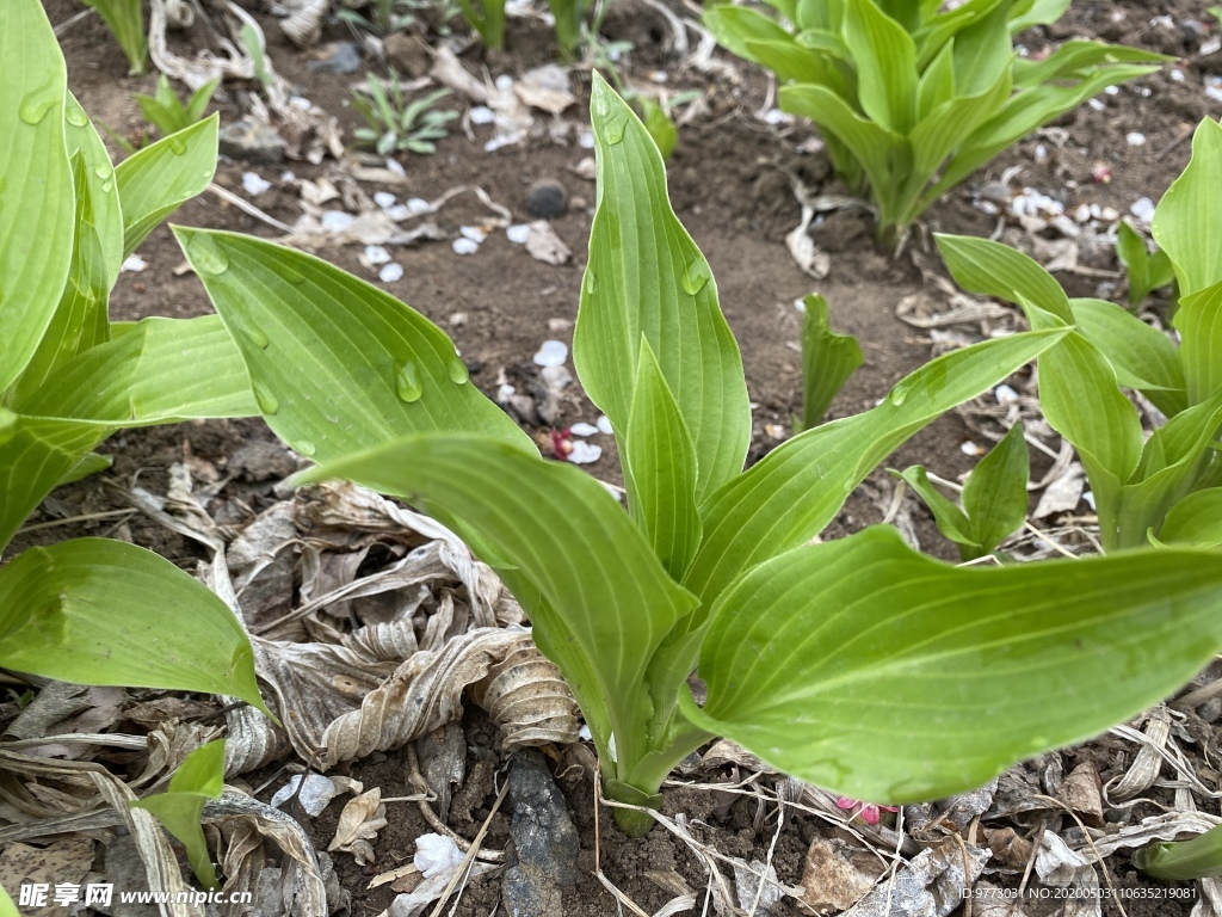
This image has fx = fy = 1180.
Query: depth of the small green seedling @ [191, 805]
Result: about 0.318 metres
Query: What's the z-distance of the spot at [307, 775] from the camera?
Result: about 0.394 metres
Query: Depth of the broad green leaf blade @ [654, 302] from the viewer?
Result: about 0.371 metres
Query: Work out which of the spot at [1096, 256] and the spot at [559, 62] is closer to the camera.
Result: the spot at [1096, 256]
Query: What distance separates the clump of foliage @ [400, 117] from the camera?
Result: about 0.783 metres
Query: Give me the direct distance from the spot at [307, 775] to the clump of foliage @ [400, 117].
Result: about 0.513 metres
